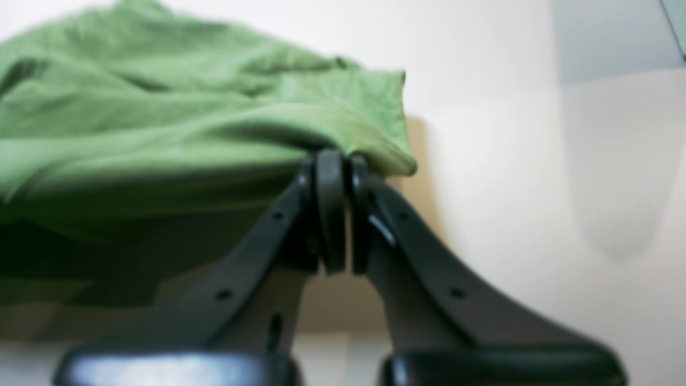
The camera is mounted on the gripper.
> What's the range from the camera to the point at (664,64)?
A) 0.279 m B) 0.427 m
A)
> How far away from the viewer does the point at (581,249) sit?
A) 0.443 m B) 0.228 m
B)
> Answer this for the image: the point at (346,33) closer to the camera than the point at (51,354)?
A) No B) Yes
A)
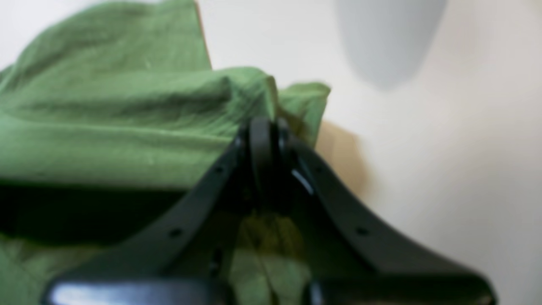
> What's the range from the camera to the point at (420,86)?
A) 0.204 m B) 0.032 m C) 0.059 m D) 0.110 m
A)
> How far away from the viewer does the point at (306,81) sit?
A) 0.199 m B) 0.136 m
A)
> Answer this for the image: the point at (433,14) closer to the camera than the point at (96,195)?
A) No B) Yes
A)
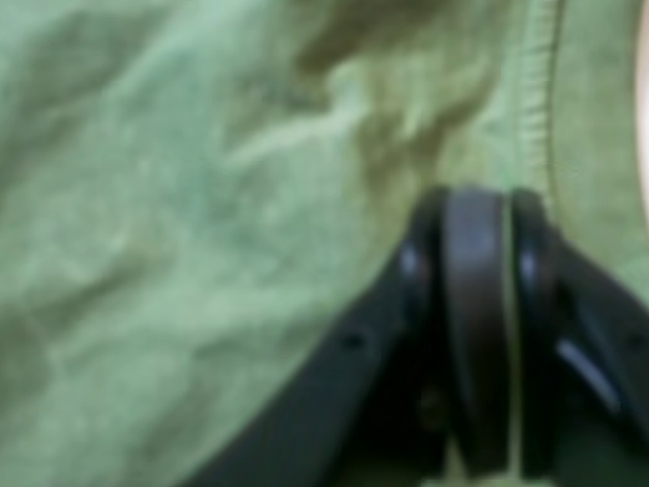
> What's the range from the camera to the point at (592,331)?
A) 0.116 m B) 0.036 m C) 0.053 m D) 0.078 m
D)
> How far away from the viewer does the point at (574,360) sit?
A) 0.082 m B) 0.127 m
A)
> Answer this for the image: the point at (583,158) closer to the camera than the point at (193,132)?
A) Yes B) No
A)
